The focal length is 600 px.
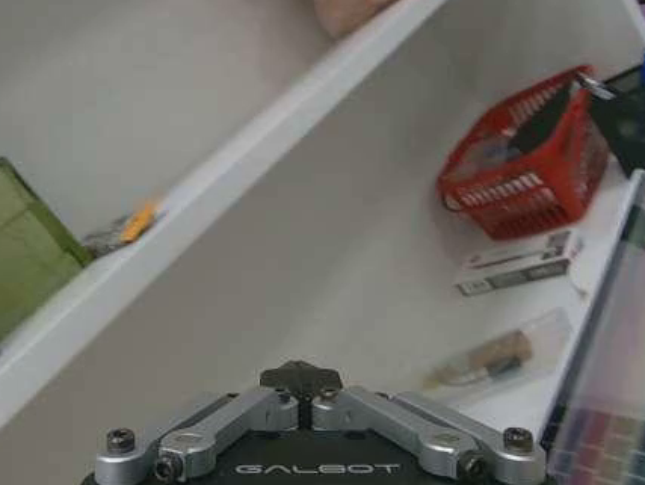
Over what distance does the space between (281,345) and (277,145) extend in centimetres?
31.3

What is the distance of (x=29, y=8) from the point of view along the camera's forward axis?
0.52 metres

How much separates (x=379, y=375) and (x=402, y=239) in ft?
0.60

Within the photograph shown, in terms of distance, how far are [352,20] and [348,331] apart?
35.2 centimetres

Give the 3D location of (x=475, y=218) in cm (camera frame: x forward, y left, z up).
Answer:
(81.1, -19.9, 3.2)

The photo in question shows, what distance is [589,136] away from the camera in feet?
2.57

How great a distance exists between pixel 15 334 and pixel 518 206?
0.62 m

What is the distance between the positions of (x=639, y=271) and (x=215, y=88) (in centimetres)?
46.2

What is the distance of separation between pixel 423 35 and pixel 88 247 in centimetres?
69.6

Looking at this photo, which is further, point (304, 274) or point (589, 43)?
point (589, 43)

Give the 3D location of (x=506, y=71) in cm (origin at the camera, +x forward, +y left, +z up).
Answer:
(91.6, -27.3, 25.6)

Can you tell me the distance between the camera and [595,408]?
26.6 centimetres

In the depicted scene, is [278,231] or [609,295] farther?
[278,231]

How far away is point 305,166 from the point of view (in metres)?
0.70

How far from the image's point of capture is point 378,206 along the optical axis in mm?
769

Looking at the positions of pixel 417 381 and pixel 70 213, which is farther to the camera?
pixel 417 381

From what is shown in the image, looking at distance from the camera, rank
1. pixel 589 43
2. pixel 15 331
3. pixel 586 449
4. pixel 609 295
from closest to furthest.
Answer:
pixel 586 449, pixel 609 295, pixel 15 331, pixel 589 43

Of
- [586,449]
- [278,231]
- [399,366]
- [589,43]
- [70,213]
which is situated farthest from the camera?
[589,43]

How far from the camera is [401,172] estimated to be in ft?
2.67

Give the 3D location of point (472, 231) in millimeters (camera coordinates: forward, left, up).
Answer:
(864, -208, 15)

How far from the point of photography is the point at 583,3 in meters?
0.81

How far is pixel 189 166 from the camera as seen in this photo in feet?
1.96

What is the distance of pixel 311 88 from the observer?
412 millimetres
